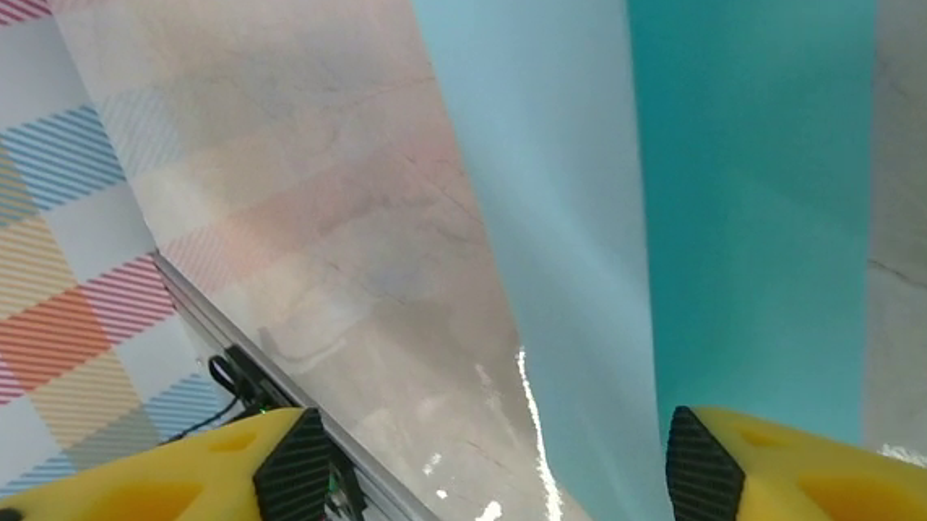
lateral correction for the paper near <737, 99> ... Right by 4 centimetres
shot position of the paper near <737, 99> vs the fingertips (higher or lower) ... Higher
